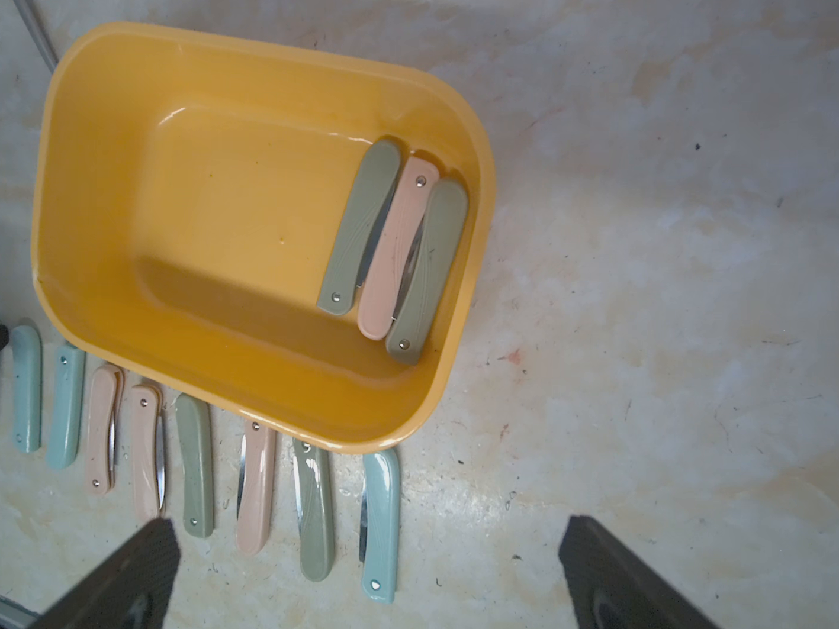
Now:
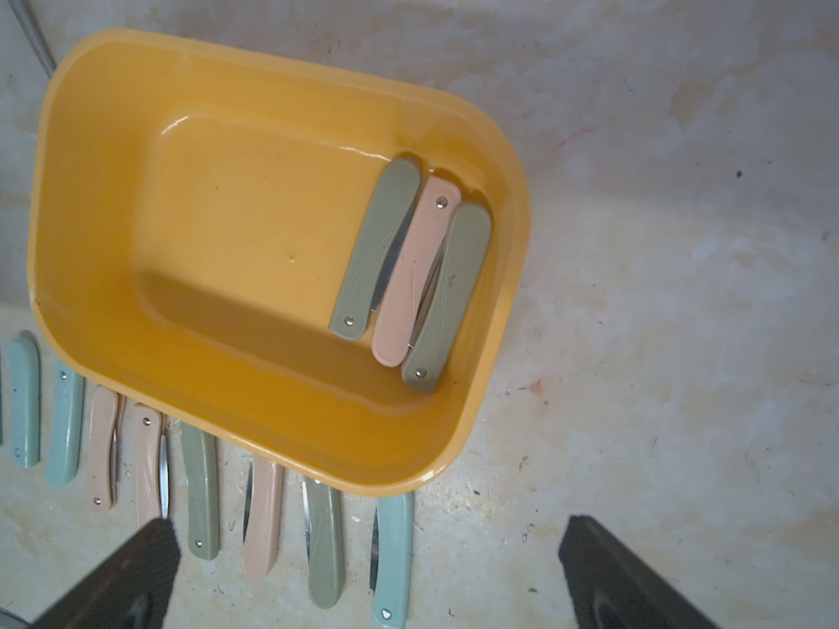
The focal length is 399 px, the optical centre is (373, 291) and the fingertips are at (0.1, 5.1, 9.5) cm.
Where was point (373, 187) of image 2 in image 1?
[357, 169]
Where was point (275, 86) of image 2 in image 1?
[261, 72]
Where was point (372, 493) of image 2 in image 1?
[355, 451]
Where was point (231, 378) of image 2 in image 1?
[225, 355]
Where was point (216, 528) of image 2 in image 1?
[211, 506]
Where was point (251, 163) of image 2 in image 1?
[244, 151]
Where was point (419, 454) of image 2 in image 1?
[399, 415]
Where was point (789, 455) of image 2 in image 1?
[756, 414]
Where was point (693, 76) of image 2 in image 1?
[652, 57]
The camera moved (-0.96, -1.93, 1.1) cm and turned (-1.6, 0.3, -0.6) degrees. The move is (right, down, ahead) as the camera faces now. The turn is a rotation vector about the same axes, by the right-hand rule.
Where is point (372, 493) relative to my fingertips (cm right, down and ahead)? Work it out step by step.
In image 1: (355, 451)
Lens distortion: small
Without the rotation = (355, 451) rotated by (1.6, -0.3, 0.6) degrees = (352, 438)
Shift in y = 438 − 493 = -55 px
Pixels from centre = 438 − 291 = 147 px
Depth = (focal length × move down − pixels from centre × move ahead) / shift = (399 × (-1.93) − 147 × 1.1) / (-55) = (-770.07 − 161.7) / (-55) = -931.77 / (-55) = 16.9 cm
Right of the camera ≈ -0.1 cm
Down from the camera ≈ 7.9 cm
From the fingertips = (right, down, depth) − fingertips = (-0.1, 7.9, 16.9) − (0.1, 5.1, 9.5) = (-0.2, 2.8, 7.4) cm
Between the fingers? no
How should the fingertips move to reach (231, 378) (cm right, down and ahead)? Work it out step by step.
In image 1: (225, 355)
Lens distortion: small
Without the rotation = (225, 355) rotated by (1.6, -0.3, 0.6) degrees = (223, 342)
Shift in y = 342 − 378 = -36 px
Pixels from centre = 342 − 291 = 51 px
Depth = (focal length × move down − pixels from centre × move ahead) / shift = (399 × (-1.93) − 51 × 1.1) / (-36) = (-770.07 − 56.1) / (-36) = -826.17 / (-36) = 22.9 cm
Right of the camera ≈ -8.2 cm
Down from the camera ≈ 4.7 cm
From the fingertips = (right, down, depth) − fingertips = (-8.2, 4.7, 22.9) − (0.1, 5.1, 9.5) = (-8.3, -0.4, 13.4) cm
Between the fingers? no
